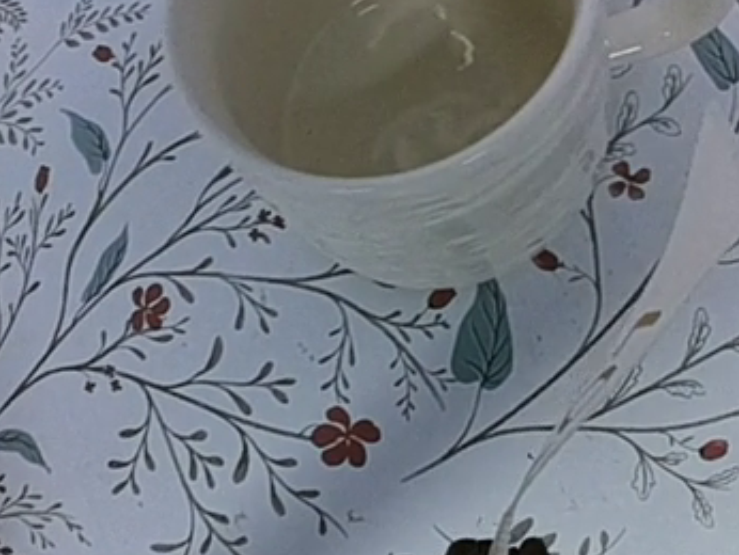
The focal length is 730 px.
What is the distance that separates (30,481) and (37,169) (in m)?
0.110

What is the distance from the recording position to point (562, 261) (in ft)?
0.646

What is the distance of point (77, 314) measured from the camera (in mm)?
235

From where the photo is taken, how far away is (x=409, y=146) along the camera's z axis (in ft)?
0.687

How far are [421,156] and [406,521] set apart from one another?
104mm

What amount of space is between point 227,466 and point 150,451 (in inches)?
1.08

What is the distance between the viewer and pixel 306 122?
21.6cm

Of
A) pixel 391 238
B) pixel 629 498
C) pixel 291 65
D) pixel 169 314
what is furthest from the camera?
pixel 169 314

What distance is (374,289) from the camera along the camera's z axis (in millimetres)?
210

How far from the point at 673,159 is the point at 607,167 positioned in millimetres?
20

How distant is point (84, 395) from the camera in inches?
9.06

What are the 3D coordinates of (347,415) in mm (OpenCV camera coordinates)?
(-7, 39, 207)

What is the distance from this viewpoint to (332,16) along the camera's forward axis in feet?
0.666

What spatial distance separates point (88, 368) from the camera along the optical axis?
0.758 feet

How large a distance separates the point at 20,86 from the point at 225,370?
0.143 metres

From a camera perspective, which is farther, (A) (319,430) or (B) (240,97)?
(A) (319,430)

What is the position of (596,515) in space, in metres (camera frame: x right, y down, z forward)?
(0.060, 0.066, 0.185)

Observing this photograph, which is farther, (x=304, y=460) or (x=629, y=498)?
(x=304, y=460)

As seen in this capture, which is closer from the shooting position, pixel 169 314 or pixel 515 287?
pixel 515 287

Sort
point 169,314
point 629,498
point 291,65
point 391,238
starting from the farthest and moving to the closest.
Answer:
1. point 169,314
2. point 291,65
3. point 629,498
4. point 391,238

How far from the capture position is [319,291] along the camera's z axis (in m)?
0.214

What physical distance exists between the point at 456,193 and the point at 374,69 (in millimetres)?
98

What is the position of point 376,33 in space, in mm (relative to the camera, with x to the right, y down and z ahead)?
(1, -74, 212)
